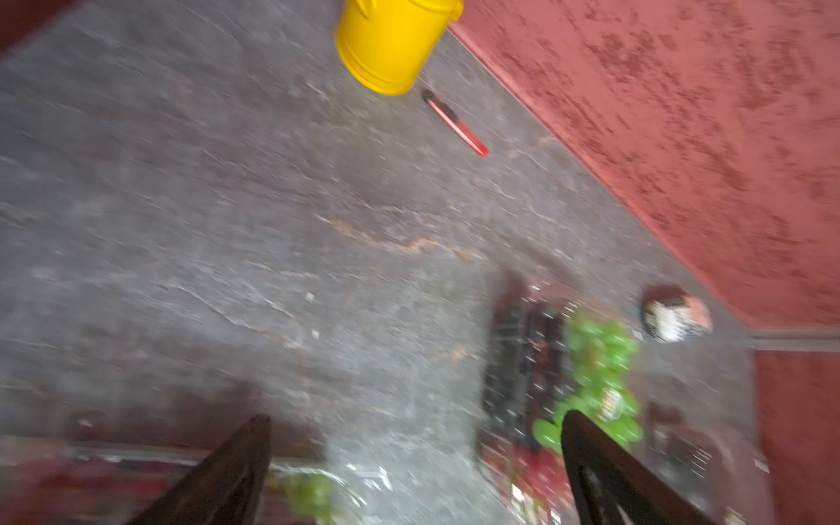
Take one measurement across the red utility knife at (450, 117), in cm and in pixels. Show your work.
True size ≈ 10.4 cm
Edge pixels: (423, 89), (486, 154)
Apparent size = √((486 − 423)² + (154 − 89)²) = 91 px
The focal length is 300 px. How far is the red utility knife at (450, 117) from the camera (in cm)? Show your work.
Distance = focal length × true size / apparent size = 300 × 10.4 / 91 = 34.3 cm
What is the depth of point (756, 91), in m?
0.340
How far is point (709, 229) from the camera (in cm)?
51.8
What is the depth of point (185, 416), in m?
0.196
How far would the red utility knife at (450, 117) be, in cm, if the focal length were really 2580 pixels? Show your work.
Distance = focal length × true size / apparent size = 2580 × 10.4 / 91 = 294.9 cm
